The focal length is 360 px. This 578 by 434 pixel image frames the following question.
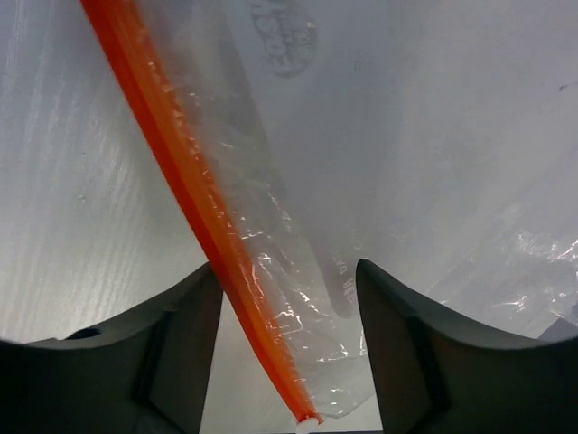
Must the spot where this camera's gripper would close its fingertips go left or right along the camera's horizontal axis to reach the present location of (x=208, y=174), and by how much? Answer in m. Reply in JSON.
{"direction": "left", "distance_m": 0.031}

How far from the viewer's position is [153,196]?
0.463 feet

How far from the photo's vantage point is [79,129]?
12.1 centimetres

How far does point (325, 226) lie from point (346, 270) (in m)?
0.035

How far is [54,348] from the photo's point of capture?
44 mm

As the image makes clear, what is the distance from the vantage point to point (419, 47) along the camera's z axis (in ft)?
0.445

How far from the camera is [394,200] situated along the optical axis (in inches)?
6.71

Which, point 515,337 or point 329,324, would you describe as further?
point 329,324

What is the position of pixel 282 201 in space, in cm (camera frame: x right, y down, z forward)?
(-0.4, -0.8, 15.1)

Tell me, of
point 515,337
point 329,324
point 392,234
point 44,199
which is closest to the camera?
point 515,337

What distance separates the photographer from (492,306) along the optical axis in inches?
10.03

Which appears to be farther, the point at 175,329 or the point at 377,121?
the point at 377,121

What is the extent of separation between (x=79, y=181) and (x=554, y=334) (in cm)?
37.5

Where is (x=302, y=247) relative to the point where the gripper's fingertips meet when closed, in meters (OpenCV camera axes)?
(0.006, -0.007, 0.020)

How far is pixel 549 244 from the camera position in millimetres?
231

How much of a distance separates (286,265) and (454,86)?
10.9cm

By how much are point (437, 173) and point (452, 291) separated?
9.6cm

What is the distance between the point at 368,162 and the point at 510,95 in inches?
2.87

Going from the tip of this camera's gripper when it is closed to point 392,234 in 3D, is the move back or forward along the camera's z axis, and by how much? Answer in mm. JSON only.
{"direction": "forward", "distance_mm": 33}

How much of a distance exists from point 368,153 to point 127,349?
0.120 meters

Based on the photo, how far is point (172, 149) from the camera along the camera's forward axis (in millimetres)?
123

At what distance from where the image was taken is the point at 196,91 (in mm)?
118

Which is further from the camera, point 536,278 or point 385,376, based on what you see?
point 536,278

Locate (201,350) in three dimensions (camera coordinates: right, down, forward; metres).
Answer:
(-0.028, 0.040, 0.110)

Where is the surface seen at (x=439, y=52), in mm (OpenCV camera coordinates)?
(58, -66, 139)

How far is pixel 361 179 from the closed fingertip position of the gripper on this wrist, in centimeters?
5.0

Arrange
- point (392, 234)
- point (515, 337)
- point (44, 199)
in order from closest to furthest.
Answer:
point (515, 337) < point (44, 199) < point (392, 234)
